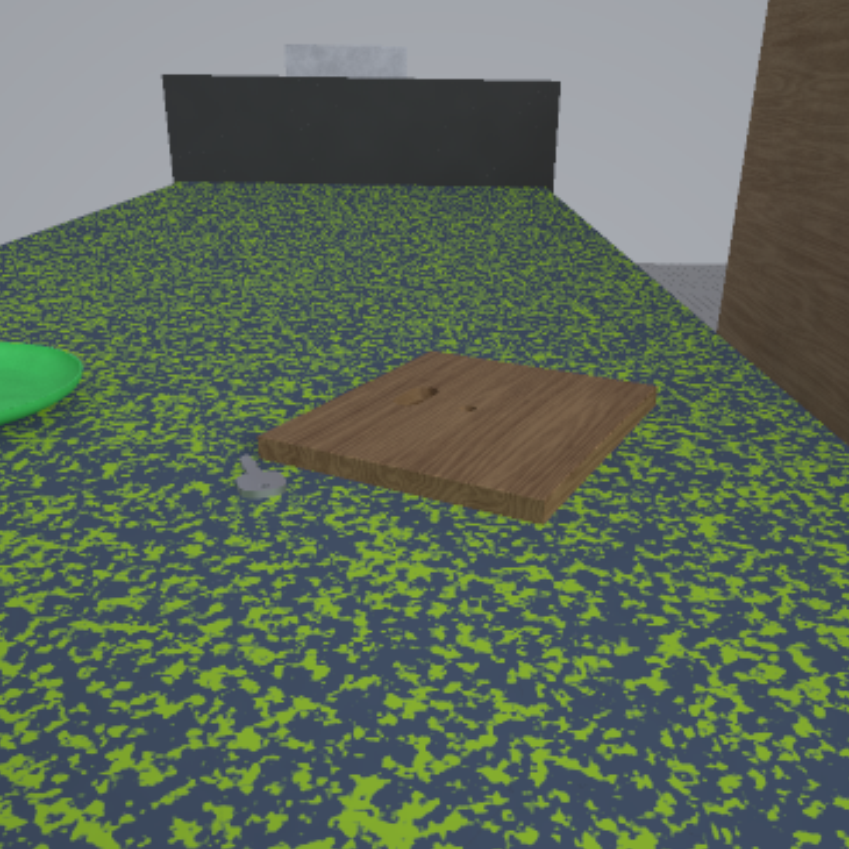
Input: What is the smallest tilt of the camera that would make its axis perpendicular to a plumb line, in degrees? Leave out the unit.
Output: 20
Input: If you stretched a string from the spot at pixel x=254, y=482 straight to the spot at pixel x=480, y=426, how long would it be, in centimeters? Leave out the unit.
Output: 10.4
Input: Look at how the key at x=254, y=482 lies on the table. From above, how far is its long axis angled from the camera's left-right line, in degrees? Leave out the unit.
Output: 68
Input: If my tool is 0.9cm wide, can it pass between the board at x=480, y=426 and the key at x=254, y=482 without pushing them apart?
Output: nope
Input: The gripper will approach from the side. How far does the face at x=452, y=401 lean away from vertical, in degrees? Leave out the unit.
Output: 89
